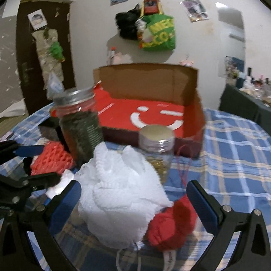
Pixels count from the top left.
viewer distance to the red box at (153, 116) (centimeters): 34
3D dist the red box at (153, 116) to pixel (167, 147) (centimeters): 22
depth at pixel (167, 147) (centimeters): 13
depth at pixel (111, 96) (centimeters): 48
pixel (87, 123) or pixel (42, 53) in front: pixel (87, 123)
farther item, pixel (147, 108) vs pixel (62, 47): pixel (62, 47)
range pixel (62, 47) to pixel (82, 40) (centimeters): 26
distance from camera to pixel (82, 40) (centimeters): 117
